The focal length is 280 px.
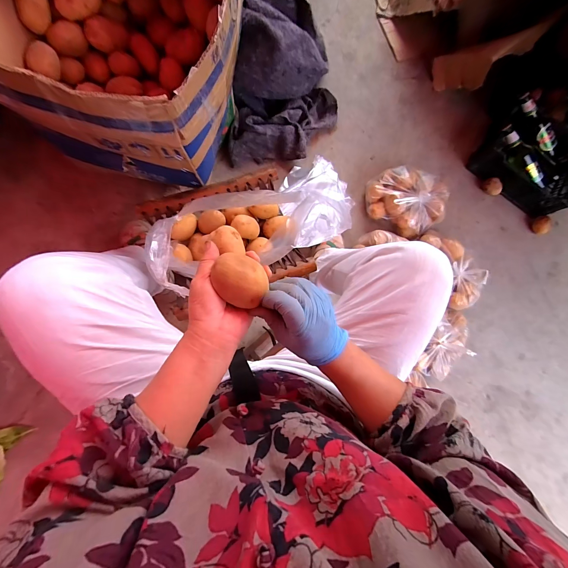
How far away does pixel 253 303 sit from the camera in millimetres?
296

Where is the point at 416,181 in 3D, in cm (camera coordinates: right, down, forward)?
(40.6, -31.3, 84.2)

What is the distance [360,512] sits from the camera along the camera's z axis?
20.8 centimetres

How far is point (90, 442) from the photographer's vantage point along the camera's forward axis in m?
0.264

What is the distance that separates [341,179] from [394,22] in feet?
1.927

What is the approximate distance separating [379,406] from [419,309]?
0.161 meters

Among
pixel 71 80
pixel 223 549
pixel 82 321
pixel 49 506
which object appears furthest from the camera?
pixel 71 80

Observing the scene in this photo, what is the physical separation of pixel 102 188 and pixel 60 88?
0.561m

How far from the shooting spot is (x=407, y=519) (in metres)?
0.203

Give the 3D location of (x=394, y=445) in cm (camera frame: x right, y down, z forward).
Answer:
(13.1, 19.3, 32.8)

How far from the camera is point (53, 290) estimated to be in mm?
341

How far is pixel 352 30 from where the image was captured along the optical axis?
96.5 cm

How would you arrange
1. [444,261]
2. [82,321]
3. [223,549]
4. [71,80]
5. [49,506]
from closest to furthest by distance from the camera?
[223,549] → [49,506] → [82,321] → [444,261] → [71,80]

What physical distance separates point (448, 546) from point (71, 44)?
816 mm

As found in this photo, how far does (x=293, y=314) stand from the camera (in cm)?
27.7

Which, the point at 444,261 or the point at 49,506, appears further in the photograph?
the point at 444,261

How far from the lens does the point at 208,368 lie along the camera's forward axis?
0.949 ft

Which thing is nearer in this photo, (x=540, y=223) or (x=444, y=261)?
(x=444, y=261)

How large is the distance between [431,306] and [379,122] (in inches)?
31.01

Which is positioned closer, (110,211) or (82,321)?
(82,321)

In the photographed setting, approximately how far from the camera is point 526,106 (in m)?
0.855

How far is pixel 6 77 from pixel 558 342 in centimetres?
140.2

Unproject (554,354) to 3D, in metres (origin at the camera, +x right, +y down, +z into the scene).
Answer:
(0.853, 0.222, 0.869)
